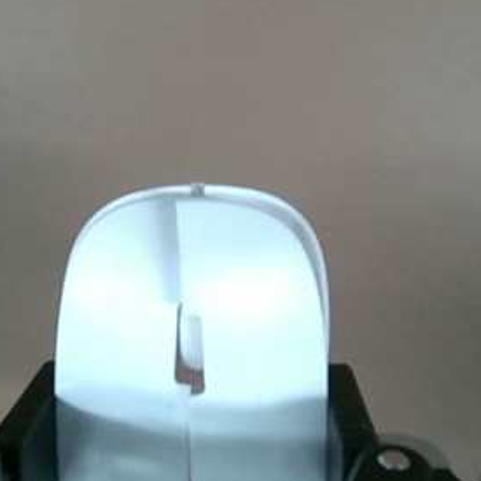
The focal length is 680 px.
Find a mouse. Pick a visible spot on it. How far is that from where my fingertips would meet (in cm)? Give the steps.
Where the fingertips would meet: at (195, 419), depth ≈ 16.4 cm
Mouse: at (191, 355), depth ≈ 12.9 cm
Ahead = object depth - fingertip depth = 12.9 - 16.4 = -3.5 cm
Right of the fingertips ≈ 0.1 cm
Down from the fingertips ≈ -2.6 cm
Straight-line distance = sqrt(ahead^2 + right^2 + down^2) = sqrt((-3.5)^2 + 0.1^2 + (-2.6)^2) = 4.4 cm
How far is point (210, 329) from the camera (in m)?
0.129
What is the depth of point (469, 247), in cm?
32.5
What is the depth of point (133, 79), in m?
0.320
